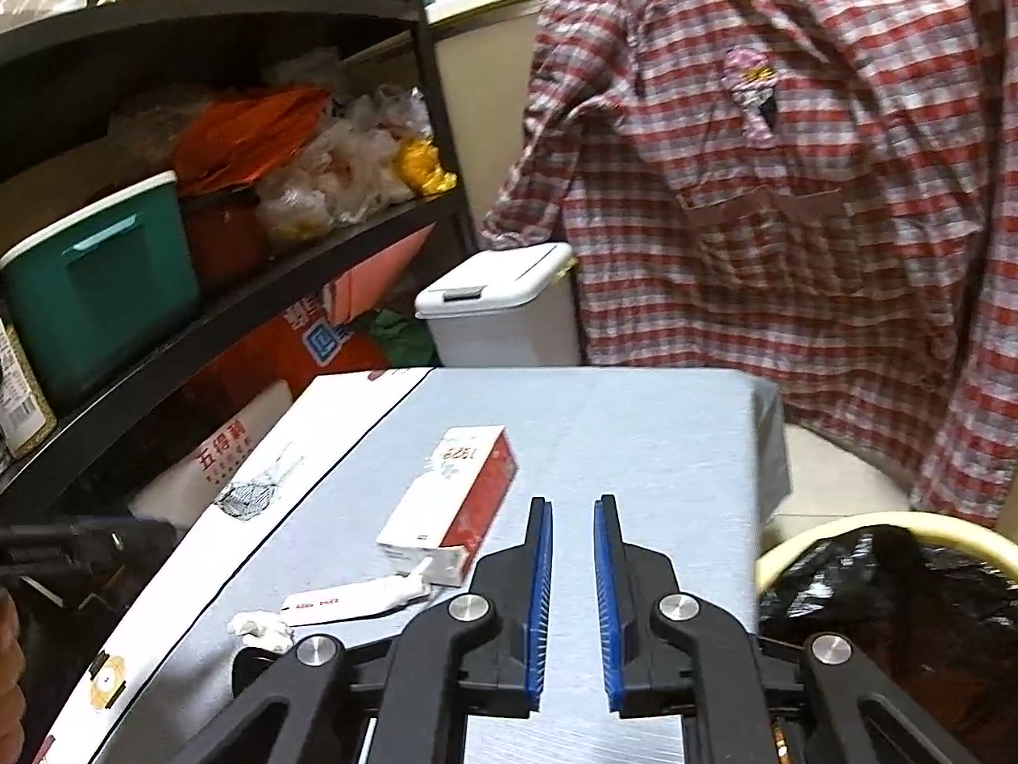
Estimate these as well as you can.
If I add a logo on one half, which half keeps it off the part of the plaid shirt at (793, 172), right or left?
left
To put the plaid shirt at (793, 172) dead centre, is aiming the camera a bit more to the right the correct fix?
yes
